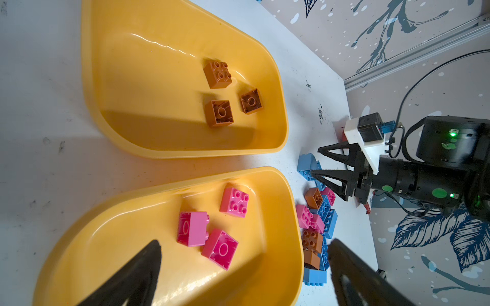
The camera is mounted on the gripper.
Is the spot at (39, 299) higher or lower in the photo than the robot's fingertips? lower
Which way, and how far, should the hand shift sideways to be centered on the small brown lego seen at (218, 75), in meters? 0.037 m left
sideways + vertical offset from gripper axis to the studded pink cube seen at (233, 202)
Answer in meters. 0.013 m left, 0.076 m down
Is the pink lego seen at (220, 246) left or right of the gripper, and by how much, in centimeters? 2.8 cm left
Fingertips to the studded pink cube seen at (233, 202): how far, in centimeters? approx. 13.8 cm
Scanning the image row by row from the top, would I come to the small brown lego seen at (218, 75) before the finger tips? yes
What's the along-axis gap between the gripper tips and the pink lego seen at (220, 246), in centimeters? approx. 7.1 cm
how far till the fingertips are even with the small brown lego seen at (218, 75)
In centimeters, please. approx. 20.9 cm
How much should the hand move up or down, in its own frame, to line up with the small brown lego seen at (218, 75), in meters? 0.065 m up
